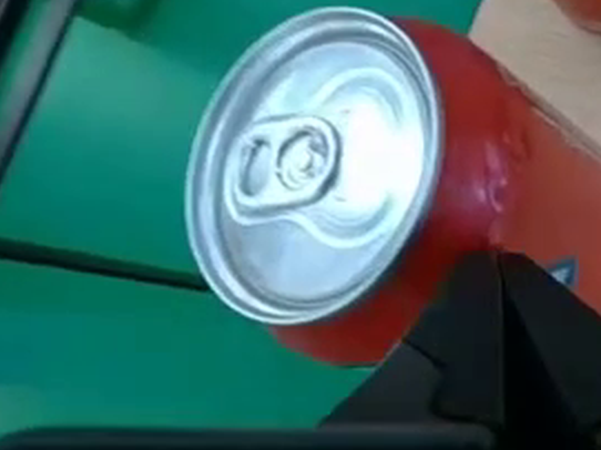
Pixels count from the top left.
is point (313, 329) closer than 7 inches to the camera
yes
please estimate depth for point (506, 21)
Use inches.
9.5 inches
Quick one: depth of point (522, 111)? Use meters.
0.123 meters
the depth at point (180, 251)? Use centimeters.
40.8 centimeters
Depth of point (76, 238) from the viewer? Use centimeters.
47.9 centimeters
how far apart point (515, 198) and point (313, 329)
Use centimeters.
4.0 centimeters
